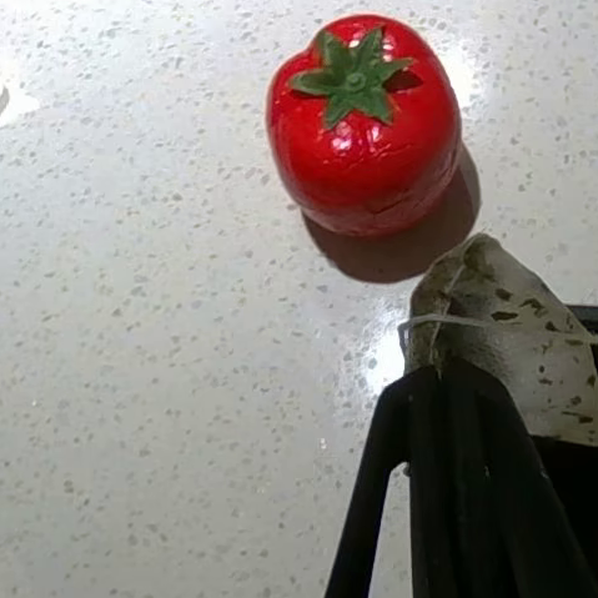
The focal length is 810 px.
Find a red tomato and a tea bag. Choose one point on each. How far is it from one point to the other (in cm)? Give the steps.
Red tomato: at (365, 120), depth ≈ 27.7 cm
Tea bag: at (492, 320), depth ≈ 14.2 cm
Gap in the image plane ≈ 8.9 cm
Depth gap = 27.7 - 14.2 = 13.5 cm
Distance = √(gap in the image plane² + depth gap²) = √(8.9² + 13.5²) = 16.2 cm
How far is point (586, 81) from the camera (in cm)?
33.5
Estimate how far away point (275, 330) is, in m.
0.33
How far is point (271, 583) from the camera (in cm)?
32.1
